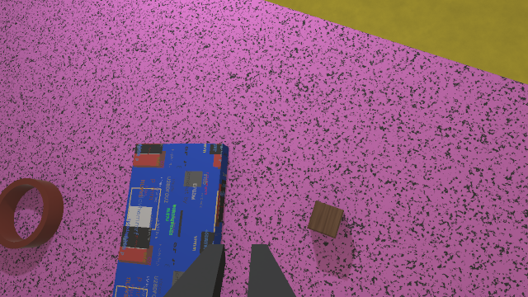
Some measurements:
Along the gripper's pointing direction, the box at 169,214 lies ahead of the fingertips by 23.7 centimeters.
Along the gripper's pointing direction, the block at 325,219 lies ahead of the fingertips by 19.8 centimeters.
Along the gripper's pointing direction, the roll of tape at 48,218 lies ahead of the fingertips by 26.6 centimeters.
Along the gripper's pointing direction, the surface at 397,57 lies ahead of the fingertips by 32.4 centimeters.
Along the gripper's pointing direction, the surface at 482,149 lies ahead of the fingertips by 23.9 centimeters.
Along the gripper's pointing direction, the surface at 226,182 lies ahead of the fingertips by 27.0 centimeters.
